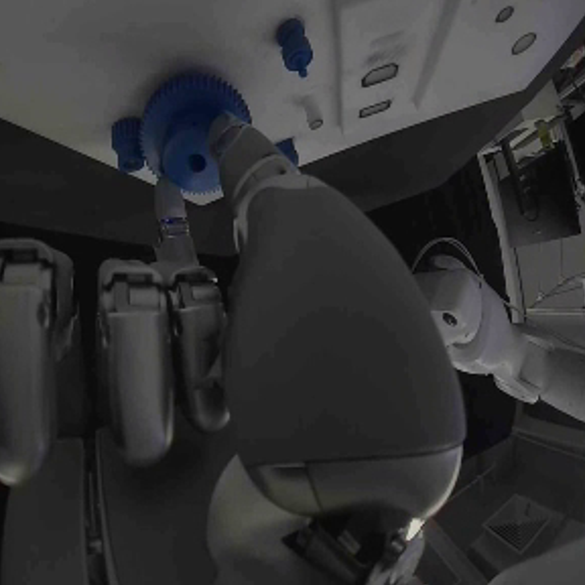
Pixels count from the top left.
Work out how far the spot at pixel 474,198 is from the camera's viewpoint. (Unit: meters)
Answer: 1.222m
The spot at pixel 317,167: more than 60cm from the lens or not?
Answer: nope
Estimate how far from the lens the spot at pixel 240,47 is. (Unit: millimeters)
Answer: 102mm
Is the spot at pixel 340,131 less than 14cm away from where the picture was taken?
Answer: nope
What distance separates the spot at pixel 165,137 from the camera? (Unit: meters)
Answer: 0.113m
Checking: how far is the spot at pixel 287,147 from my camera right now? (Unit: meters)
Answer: 0.200m
